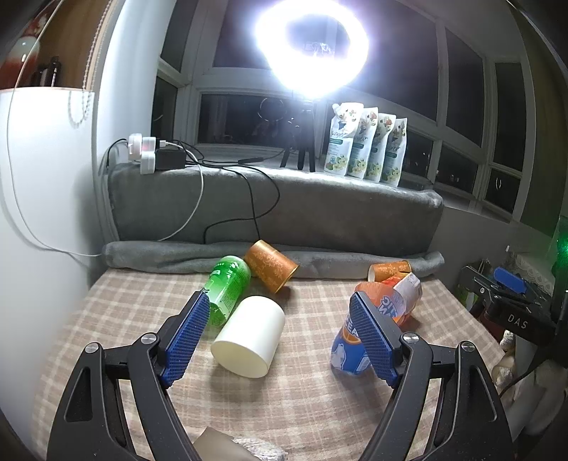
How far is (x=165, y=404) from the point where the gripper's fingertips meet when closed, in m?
0.10

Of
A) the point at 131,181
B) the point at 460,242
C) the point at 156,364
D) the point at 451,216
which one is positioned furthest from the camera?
the point at 460,242

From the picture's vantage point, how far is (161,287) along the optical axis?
36.2cm

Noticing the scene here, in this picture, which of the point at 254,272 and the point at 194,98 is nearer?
the point at 254,272

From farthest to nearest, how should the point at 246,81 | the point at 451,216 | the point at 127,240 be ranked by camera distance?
1. the point at 246,81
2. the point at 451,216
3. the point at 127,240

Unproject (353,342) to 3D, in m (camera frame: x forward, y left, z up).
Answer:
(0.224, -0.086, -0.125)

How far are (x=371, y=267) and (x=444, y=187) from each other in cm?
143.4

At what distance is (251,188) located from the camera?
0.41 metres

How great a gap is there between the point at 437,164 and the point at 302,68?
1.32 metres

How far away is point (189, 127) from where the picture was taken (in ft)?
3.20

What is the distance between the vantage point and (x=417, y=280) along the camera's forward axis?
0.34 meters

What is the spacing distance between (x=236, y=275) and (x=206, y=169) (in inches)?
8.45

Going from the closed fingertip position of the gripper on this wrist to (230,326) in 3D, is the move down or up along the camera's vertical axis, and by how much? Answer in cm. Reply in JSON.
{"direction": "down", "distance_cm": 7.3}

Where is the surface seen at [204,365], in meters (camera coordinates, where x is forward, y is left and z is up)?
(0.242, 0.100, -0.173)

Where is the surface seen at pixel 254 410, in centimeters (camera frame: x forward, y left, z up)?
(19.4, 3.0, -20.3)

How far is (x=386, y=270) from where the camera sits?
41.1cm

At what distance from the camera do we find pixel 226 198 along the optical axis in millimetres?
417

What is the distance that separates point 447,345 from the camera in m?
0.28

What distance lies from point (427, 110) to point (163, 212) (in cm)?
162.1

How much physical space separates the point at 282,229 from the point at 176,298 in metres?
0.25

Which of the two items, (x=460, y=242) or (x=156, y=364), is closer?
(x=156, y=364)

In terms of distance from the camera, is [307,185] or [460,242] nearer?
[307,185]

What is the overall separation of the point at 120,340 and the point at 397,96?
5.292 ft

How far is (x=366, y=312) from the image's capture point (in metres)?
0.09

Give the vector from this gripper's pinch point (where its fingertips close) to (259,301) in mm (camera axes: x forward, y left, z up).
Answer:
(154, 27, -53)

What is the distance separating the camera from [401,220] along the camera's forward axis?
1.585 ft

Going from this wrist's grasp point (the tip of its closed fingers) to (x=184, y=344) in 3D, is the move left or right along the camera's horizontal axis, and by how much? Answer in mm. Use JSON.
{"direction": "left", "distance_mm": 41}
